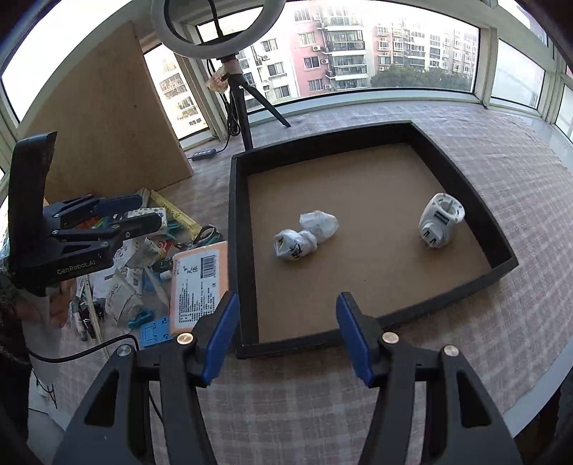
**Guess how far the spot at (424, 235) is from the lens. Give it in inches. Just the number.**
9.1

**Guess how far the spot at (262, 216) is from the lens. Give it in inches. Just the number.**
13.0

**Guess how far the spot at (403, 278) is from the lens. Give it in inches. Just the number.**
9.2

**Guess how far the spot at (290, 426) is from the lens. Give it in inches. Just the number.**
6.8

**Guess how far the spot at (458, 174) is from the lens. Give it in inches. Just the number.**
9.6

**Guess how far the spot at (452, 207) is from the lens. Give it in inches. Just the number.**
8.8

